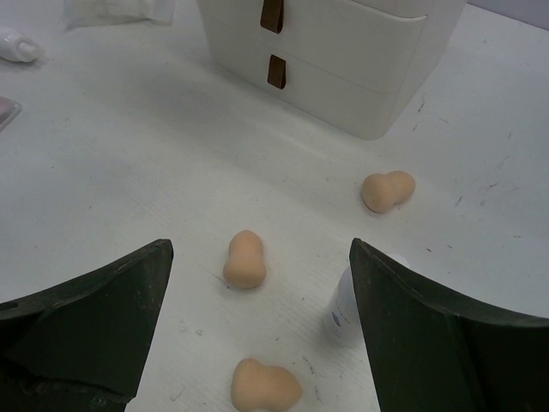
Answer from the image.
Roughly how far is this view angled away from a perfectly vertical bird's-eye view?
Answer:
Approx. 28°
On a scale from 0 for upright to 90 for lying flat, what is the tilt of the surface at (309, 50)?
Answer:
Approx. 3°
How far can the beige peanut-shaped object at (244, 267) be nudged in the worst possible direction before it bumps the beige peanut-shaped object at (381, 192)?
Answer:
Approx. 4.4 inches
